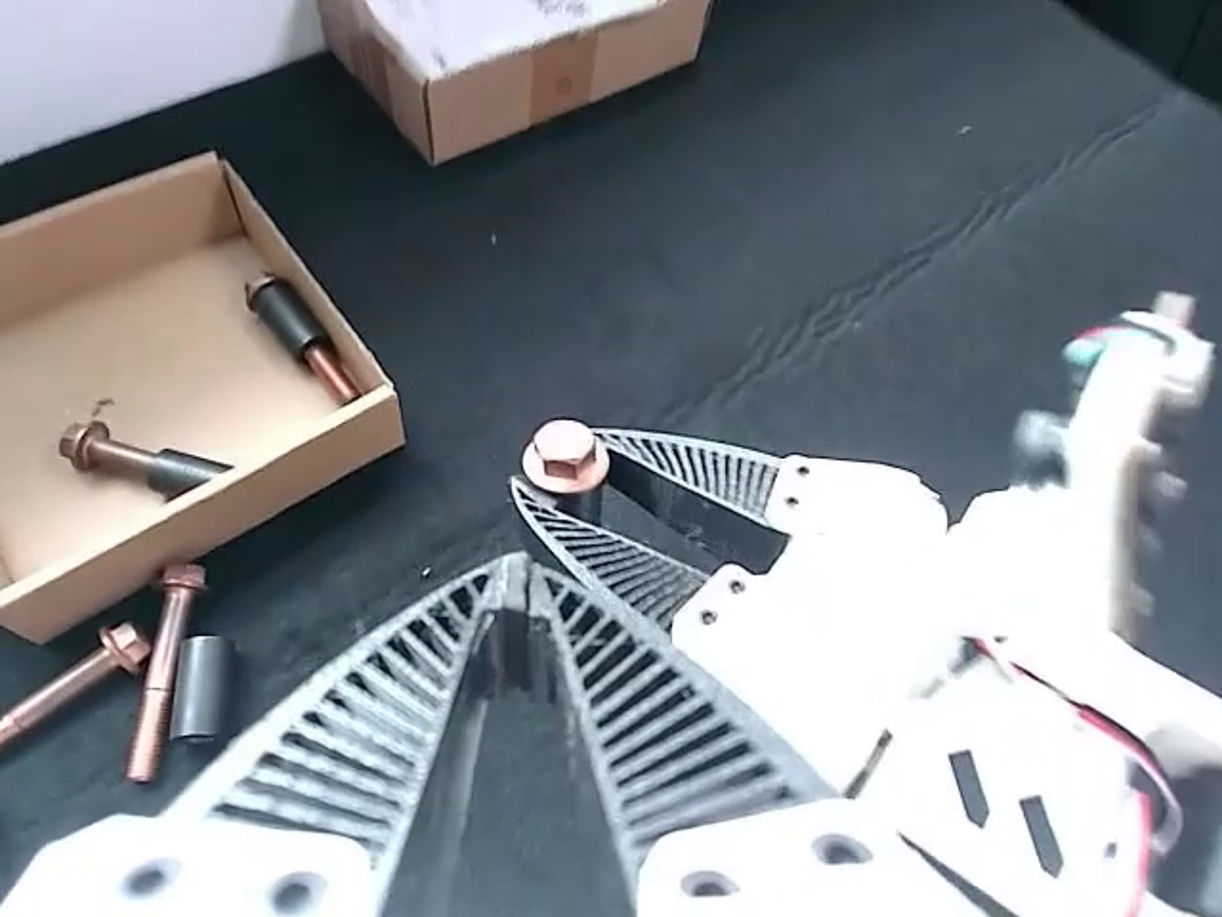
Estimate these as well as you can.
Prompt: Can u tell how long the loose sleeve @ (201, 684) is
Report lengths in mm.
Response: 39

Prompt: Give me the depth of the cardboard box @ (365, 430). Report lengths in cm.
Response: 35.4

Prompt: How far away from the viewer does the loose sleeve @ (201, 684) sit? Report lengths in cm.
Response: 31.5

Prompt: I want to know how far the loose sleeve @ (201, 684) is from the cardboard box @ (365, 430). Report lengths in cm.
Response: 11.2

